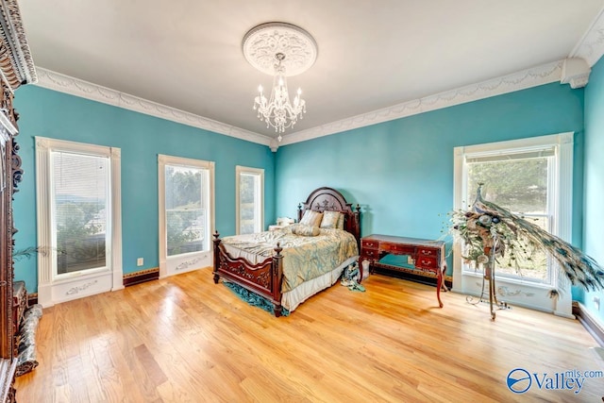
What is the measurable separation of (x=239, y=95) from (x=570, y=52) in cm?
388

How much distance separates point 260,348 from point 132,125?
367 cm

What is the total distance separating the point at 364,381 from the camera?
1613 mm

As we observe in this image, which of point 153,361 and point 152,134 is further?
point 152,134

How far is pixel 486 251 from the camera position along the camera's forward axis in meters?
2.44

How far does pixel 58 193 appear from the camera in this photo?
278 centimetres

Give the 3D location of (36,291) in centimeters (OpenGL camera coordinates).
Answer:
(-326, -110, -262)

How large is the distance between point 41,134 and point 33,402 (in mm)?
2870

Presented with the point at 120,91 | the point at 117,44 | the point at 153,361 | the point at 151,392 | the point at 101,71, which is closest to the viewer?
the point at 151,392

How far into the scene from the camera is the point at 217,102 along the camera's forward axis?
3.43 metres

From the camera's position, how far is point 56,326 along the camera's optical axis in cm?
226

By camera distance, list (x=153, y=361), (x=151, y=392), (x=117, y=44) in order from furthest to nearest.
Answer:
1. (x=117, y=44)
2. (x=153, y=361)
3. (x=151, y=392)

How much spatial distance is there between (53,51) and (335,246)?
4056mm

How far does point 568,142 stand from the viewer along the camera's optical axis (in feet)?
7.89

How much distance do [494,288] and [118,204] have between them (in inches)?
201

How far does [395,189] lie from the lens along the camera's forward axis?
367 cm

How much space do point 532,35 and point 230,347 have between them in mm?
4065

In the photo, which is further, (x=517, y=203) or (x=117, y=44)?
(x=517, y=203)

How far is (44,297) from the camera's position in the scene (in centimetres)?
264

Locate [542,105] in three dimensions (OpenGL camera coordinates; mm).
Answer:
(2873, 1151, -2557)

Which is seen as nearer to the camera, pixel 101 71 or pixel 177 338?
pixel 177 338

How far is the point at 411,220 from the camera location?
3496mm

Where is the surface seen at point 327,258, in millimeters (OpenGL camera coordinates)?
(373, -845, -3189)
